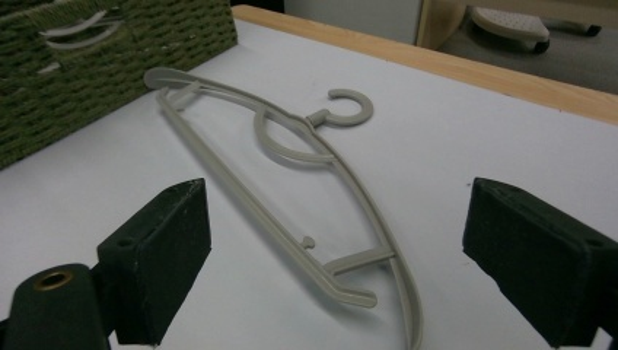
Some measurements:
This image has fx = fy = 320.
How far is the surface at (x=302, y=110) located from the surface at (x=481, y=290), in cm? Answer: approx. 24.2 cm
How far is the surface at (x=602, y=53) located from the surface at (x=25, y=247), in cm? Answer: approx. 205.9 cm
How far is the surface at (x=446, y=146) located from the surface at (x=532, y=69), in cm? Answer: approx. 146.8 cm
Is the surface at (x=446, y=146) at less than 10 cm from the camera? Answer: nope
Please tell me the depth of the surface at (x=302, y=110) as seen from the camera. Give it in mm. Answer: approx. 354 mm
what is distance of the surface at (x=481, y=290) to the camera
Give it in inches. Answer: approx. 8.1 in
